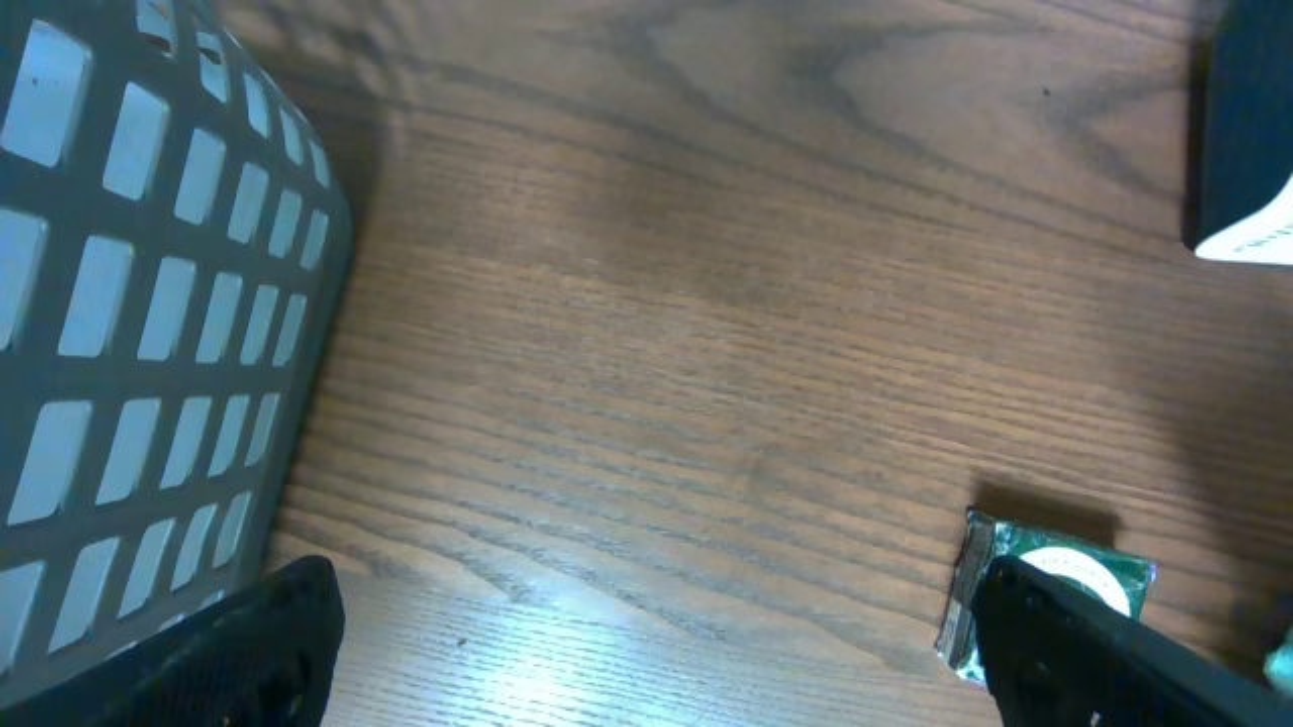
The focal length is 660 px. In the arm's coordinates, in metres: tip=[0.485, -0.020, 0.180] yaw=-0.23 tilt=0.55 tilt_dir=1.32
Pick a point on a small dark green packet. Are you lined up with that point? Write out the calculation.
Small dark green packet: pixel (1112, 574)
Spot straight below the gripper: (643, 484)
Offset right in the picture ≈ 0.179 m
Offset up in the picture ≈ -0.031 m
Picture right, in the arm's axes = (cos(yaw), sin(yaw)) = (cos(-0.23), sin(-0.23)) = (0.974, -0.228)
Picture up, in the arm's axes = (-sin(yaw), cos(yaw)) = (0.228, 0.974)
Move = offset right · picture right + offset up · picture up = 0.179 · (0.974, -0.228) + (-0.031) · (0.228, 0.974) = (0.167, -0.071) m
New position = tip + move = (0.485, -0.020) + (0.167, -0.071) = (0.652, -0.091) m
Distance to move = √(0.167² + (-0.071)²) = 0.181 m
Lined up (within 0.02 m)? 0.181 ≥ 0.02, so no
